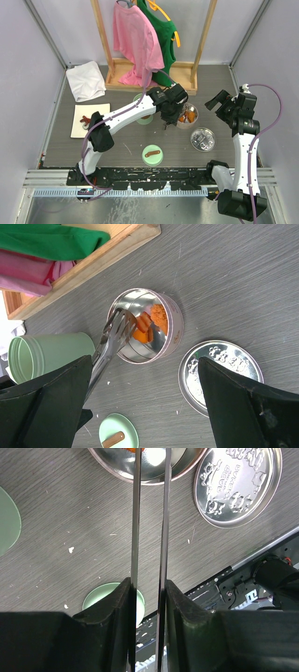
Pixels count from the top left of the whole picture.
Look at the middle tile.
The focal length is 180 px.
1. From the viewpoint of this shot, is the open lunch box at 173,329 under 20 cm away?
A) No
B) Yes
A
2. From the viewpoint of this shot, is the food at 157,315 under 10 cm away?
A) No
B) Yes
A
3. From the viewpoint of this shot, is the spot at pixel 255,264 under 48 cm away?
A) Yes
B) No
A
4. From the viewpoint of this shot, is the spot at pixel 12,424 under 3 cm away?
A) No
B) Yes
A
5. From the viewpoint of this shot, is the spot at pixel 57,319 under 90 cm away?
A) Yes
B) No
A
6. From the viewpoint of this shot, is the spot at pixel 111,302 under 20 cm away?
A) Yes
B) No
B
